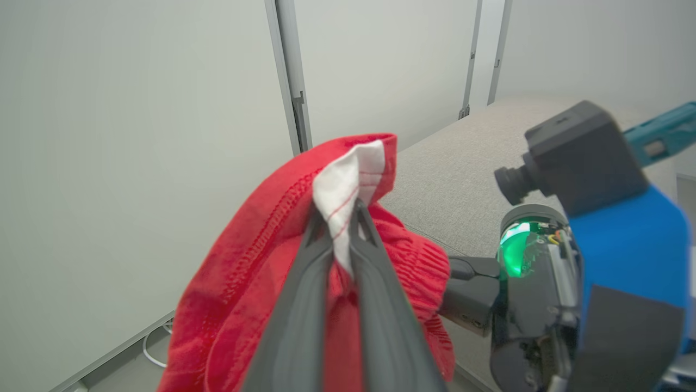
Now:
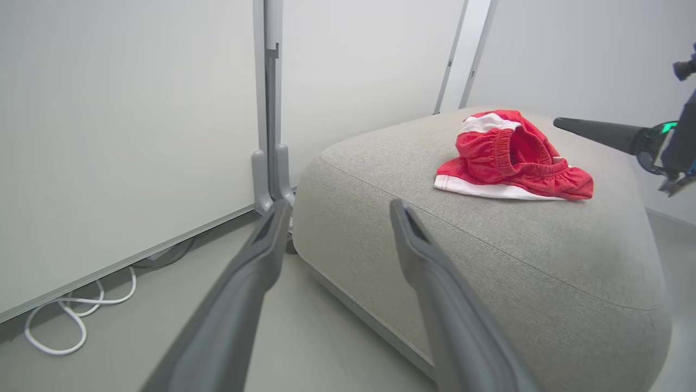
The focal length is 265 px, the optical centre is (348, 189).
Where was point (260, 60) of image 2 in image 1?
[289, 108]
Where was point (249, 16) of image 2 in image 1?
[275, 76]
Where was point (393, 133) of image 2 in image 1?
[413, 157]
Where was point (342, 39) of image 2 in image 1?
[359, 68]
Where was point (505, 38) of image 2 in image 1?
[528, 23]
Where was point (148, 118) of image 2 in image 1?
[210, 178]
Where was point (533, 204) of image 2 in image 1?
hidden
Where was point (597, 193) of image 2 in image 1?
hidden
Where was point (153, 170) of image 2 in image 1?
[218, 216]
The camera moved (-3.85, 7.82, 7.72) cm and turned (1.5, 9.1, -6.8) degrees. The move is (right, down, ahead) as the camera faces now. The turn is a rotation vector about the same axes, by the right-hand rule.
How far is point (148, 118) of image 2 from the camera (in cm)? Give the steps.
In image 1: (210, 178)
Lens distortion: small
With the camera's turn undone = (210, 178) rotated by (-1.5, -9.1, 6.8) degrees = (154, 164)
Shift in y = 164 − 118 = 46 px
Pixels from centre = 164 − 189 = -25 px
Depth = (focal length × move down − pixels from centre × move ahead) / shift = (265 × 7.82 − (-25) × 7.72) / 46 = (2072.3 − (-193)) / 46 = 2265.3 / 46 = 49.2 cm
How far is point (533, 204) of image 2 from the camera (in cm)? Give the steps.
In image 1: hidden, so can't triangulate
Depth ≈ 35.5 cm
